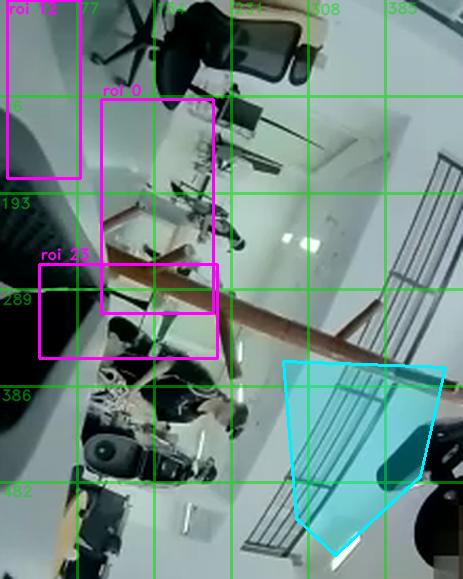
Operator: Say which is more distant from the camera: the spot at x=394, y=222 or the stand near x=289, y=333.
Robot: the spot at x=394, y=222
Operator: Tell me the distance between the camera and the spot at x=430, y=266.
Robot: about 11.5 ft
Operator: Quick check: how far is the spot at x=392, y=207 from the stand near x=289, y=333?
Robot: about 11.4 ft
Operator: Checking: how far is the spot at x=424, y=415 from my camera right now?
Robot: about 12.9 ft
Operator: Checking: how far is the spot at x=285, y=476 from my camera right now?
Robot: about 12.7 ft
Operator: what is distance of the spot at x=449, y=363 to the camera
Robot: about 12.4 ft
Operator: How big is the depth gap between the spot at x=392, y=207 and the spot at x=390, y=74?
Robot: about 2.7 ft
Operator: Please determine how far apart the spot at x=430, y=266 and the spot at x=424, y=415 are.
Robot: about 7.2 ft
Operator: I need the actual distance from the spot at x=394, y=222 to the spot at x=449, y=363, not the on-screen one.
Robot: about 7.2 ft
